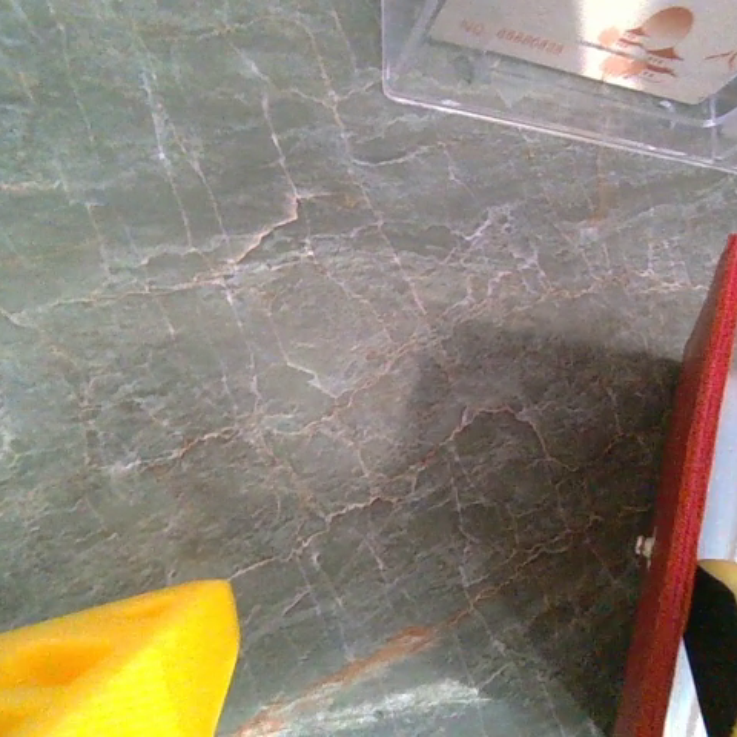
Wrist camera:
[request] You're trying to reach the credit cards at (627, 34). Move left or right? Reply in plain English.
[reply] That's right.
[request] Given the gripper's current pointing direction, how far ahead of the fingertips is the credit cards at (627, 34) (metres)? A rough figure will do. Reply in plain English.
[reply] 0.09 metres or so.
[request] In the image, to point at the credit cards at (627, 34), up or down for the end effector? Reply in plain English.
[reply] Should be up.
